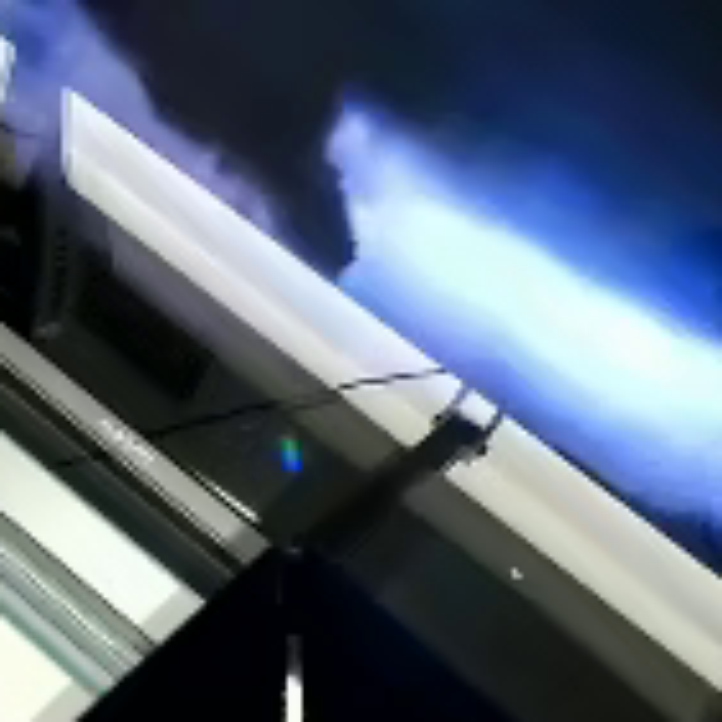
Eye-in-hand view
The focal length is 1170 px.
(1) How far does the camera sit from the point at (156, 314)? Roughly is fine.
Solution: The depth is 40 cm.
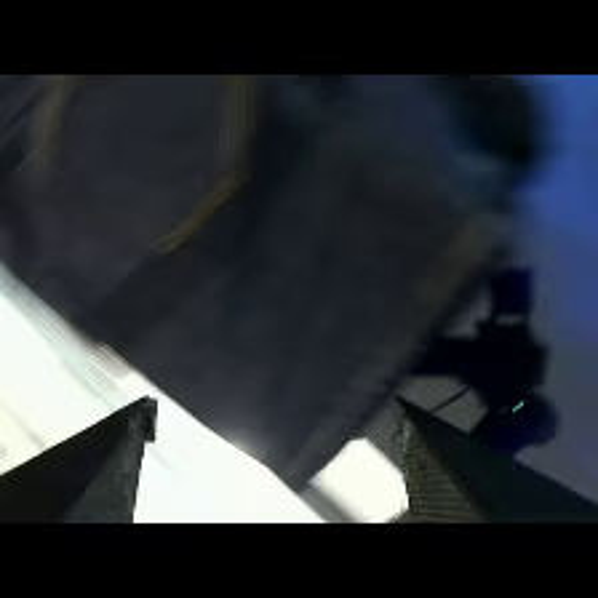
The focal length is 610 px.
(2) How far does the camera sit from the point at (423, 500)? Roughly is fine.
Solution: The depth is 18 cm.
